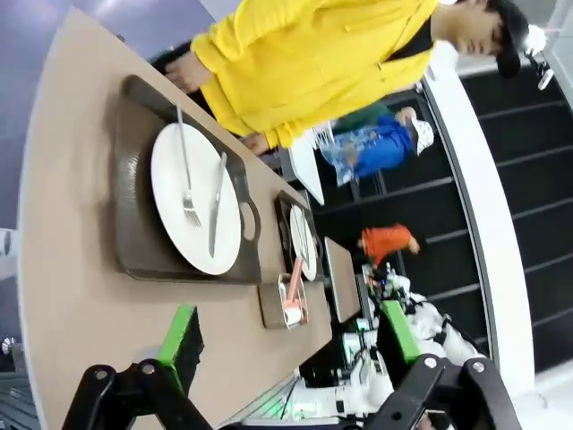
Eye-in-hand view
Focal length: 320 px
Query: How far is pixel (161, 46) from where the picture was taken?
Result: approx. 182.4 cm
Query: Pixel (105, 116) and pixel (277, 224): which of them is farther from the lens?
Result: pixel (277, 224)
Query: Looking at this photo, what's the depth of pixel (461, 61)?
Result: approx. 341.3 cm
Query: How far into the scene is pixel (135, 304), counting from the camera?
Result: approx. 35.7 cm
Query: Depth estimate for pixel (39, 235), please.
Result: approx. 25.0 cm
